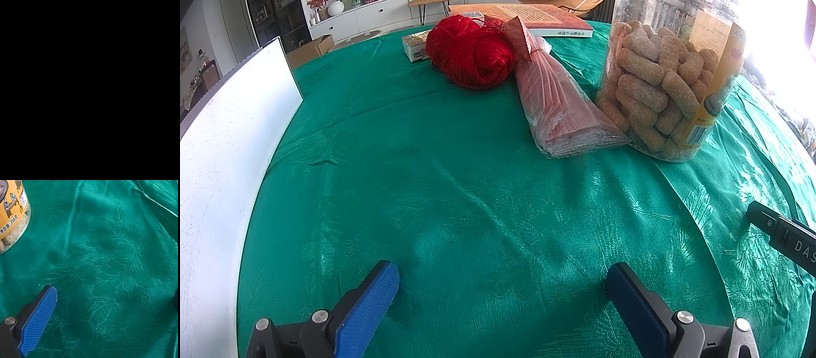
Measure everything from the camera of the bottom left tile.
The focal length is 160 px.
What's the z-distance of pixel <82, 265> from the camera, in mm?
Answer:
Close to 130 millimeters.
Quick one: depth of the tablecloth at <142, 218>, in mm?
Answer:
Roughly 146 millimeters from the viewpoint.
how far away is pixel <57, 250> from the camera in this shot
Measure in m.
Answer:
0.14 meters, roughly.
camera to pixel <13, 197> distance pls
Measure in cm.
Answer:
13 centimeters from the camera.
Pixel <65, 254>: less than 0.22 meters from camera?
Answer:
yes
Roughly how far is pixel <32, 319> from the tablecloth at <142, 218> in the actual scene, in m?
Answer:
~0.13 meters
